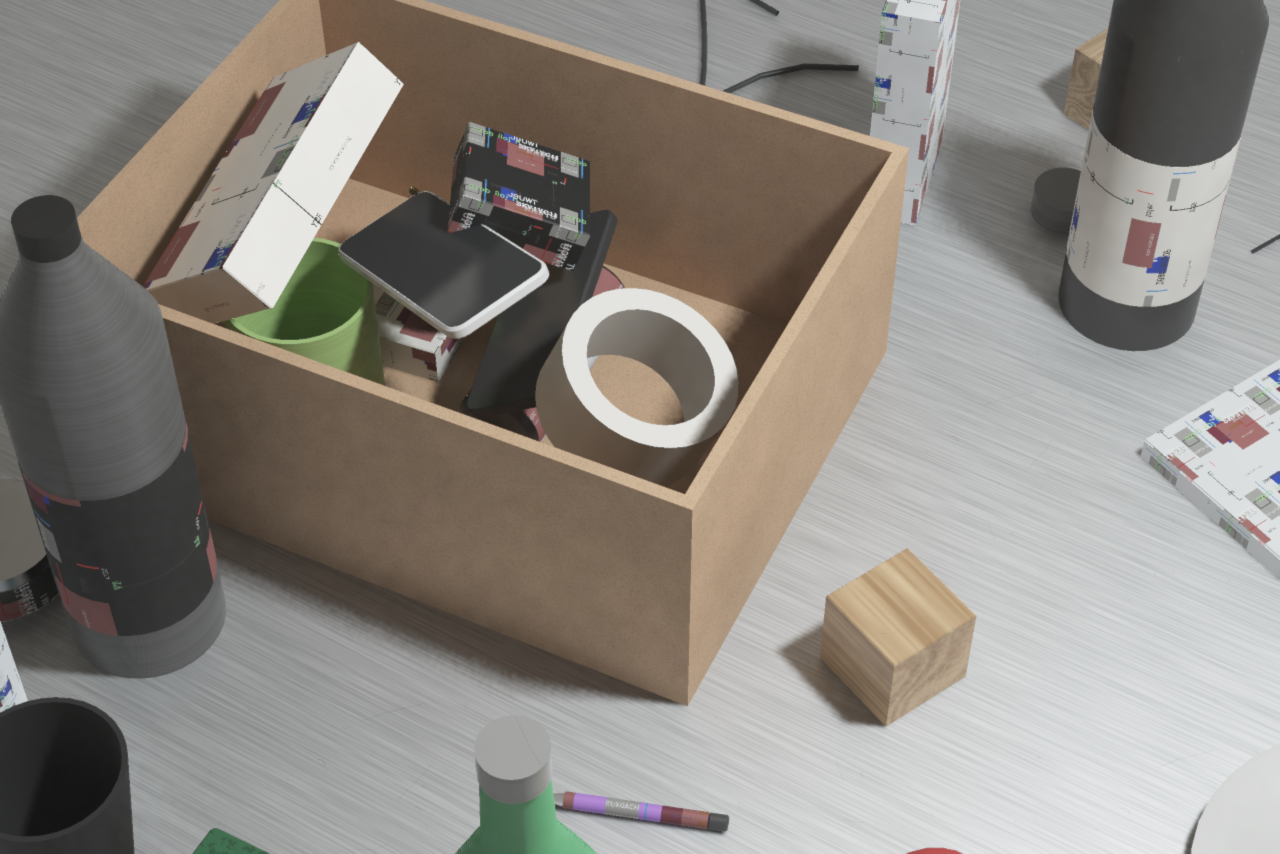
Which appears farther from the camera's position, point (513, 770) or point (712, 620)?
point (712, 620)

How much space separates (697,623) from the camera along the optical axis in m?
1.24

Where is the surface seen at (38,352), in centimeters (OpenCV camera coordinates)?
(-28.9, -3.6, 110.9)

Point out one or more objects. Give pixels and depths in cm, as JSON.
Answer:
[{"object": "pen", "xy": [642, 810], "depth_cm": 122.1}, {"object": "box", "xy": [274, 187], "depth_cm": 128.0}]

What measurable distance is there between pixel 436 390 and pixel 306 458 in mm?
173

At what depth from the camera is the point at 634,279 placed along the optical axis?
1.50m

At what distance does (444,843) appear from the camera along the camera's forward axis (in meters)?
1.22

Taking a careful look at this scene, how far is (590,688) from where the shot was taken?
1.28 meters

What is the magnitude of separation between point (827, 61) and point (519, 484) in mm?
568

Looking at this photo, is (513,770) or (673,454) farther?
(673,454)

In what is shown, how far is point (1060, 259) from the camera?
1.51 meters

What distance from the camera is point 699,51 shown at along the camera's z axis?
165.5 cm

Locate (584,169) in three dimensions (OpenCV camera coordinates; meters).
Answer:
(-0.033, -0.155, 1.385)

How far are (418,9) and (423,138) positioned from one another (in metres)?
0.11

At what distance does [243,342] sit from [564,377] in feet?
0.57

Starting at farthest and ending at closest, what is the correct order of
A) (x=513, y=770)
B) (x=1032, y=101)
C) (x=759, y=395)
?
(x=1032, y=101) → (x=759, y=395) → (x=513, y=770)

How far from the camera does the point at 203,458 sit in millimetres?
1321

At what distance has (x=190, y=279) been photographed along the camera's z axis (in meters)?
1.28
